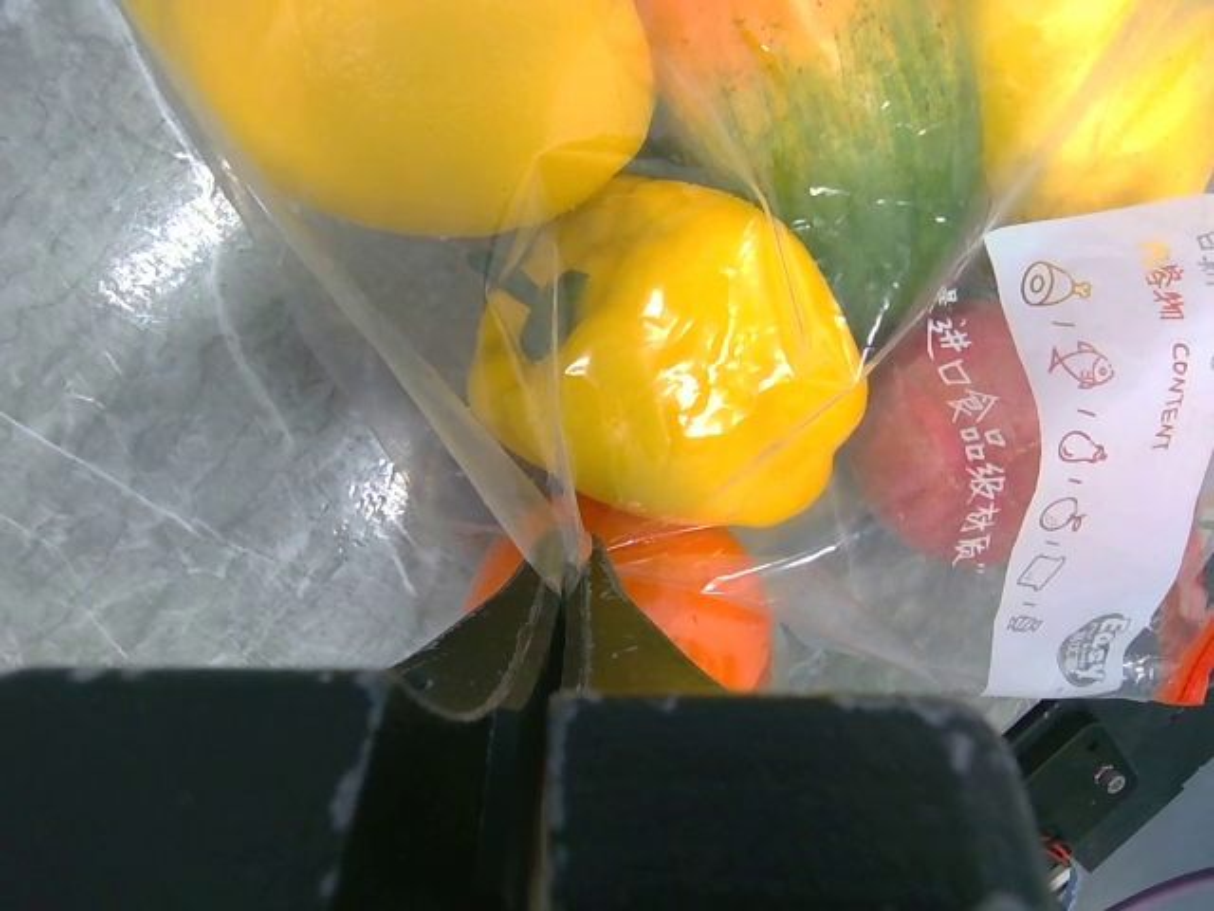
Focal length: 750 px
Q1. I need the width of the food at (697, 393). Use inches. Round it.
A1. Somewhere near 3 inches.

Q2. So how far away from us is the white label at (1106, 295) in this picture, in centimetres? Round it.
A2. That's 15 centimetres.

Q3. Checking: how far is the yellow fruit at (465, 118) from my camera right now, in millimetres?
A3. Somewhere near 122 millimetres.

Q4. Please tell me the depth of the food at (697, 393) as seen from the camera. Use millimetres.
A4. Roughly 133 millimetres.

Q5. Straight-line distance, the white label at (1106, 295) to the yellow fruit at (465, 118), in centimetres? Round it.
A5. 13 centimetres

